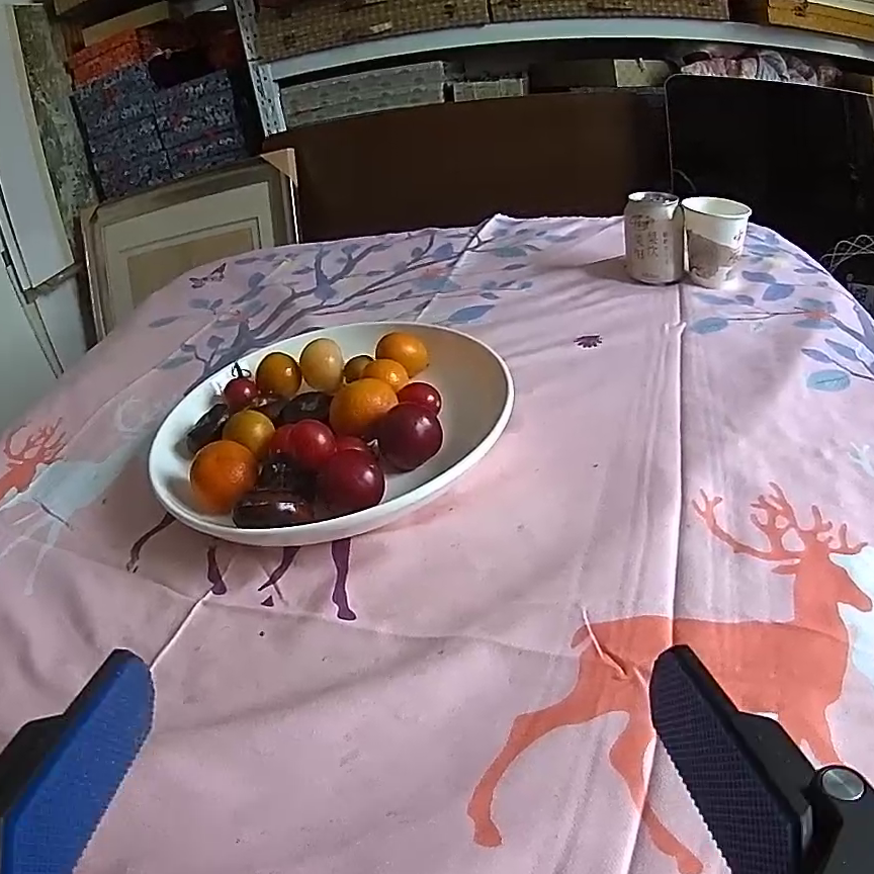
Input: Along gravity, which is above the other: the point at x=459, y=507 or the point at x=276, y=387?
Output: the point at x=276, y=387
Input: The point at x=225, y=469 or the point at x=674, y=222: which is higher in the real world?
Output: the point at x=674, y=222
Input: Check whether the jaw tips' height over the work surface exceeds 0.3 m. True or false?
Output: false
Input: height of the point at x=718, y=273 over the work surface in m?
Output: 0.018 m
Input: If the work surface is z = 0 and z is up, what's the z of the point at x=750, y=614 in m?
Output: 0.000 m
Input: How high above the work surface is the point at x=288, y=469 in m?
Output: 0.026 m
